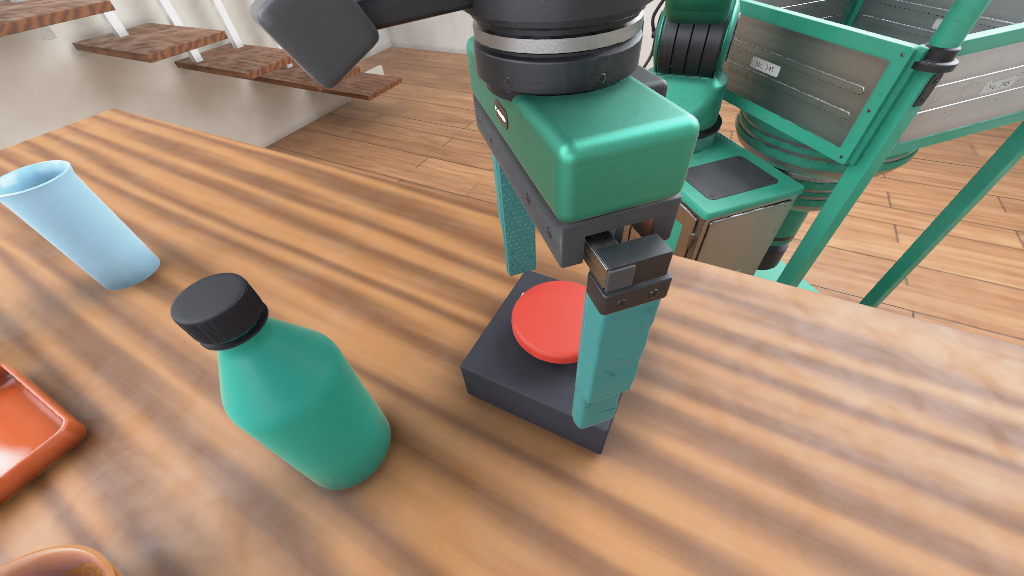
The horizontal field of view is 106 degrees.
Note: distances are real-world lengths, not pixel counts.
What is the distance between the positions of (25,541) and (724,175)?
95.4 cm

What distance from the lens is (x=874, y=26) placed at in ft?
3.00

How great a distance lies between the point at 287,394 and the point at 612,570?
224mm

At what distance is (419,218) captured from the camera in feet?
1.69

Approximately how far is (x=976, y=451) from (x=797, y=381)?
114 mm

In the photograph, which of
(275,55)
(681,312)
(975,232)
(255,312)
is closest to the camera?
(255,312)

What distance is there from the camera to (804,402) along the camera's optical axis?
0.31 meters

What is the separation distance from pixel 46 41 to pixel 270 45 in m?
1.05

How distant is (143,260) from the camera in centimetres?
45.8

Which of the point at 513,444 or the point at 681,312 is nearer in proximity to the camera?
the point at 513,444

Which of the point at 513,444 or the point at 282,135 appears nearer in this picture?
the point at 513,444

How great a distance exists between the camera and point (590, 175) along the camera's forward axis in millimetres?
118

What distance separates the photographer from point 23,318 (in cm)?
43.0

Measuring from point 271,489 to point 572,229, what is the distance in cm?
30.9

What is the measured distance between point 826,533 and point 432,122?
9.728 ft

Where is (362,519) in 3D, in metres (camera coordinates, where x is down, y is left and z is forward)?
(0.164, 0.106, 0.274)

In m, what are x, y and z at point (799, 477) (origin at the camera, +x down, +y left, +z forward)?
(0.135, -0.205, 0.276)

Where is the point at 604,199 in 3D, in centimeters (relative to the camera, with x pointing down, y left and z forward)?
(-2.9, -3.0, 12.6)

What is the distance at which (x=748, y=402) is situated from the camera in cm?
31.6

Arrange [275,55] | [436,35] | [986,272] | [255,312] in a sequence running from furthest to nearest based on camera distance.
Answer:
[436,35] > [275,55] > [986,272] > [255,312]

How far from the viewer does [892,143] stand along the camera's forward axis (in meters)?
0.59

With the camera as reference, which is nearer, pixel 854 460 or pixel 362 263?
pixel 854 460

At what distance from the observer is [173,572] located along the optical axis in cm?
25.9
